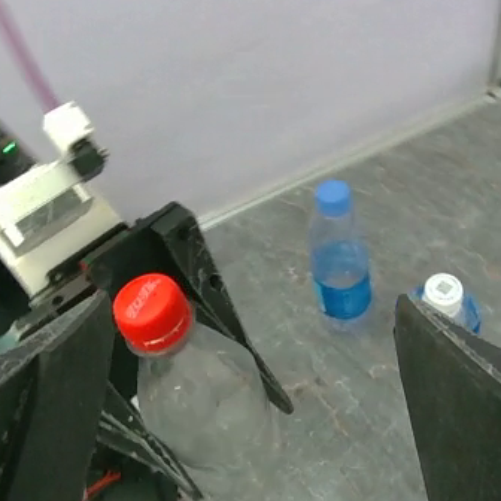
If the robot picked up the blue cap at (331, 197), it would carry it to the red cap at (152, 310) by moving it to the left in the frame.
compared to the red cap at (152, 310), the white cap at (445, 288) is more to the right in this shot.
Sliding the blue cap at (331, 197) over to the white cap at (445, 288) would move it in the image in this vertical direction: down.
The depth of the red cap at (152, 310) relative to the white cap at (445, 288), from the camera's perspective: closer.
the depth move for the blue cap at (331, 197) to reach the red cap at (152, 310), relative to the camera, is closer
the depth move for the blue-capped bottle at (339, 249) to reach the red cap at (152, 310), relative to the camera, is closer
The white cap at (445, 288) sits, compared with the blue-capped bottle at (339, 249), to the right in the photo.
